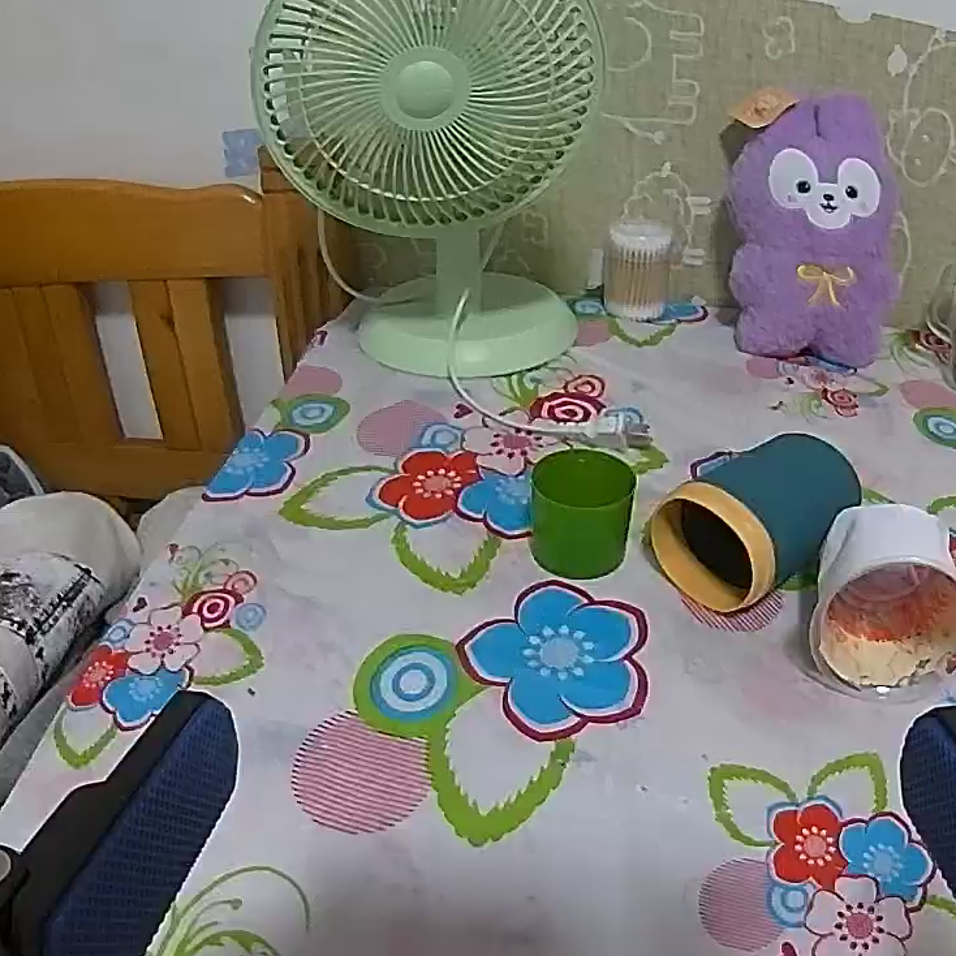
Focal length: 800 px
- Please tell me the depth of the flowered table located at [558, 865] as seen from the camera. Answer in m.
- ~0.269m.
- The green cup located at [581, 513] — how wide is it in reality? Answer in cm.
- ~4.9cm.
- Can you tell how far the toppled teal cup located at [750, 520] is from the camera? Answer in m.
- ~0.358m.
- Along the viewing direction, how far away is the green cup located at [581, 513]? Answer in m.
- ~0.380m.
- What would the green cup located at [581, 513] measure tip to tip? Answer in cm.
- ~6.9cm.
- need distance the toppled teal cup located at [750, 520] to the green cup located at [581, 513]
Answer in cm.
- ~8.0cm.
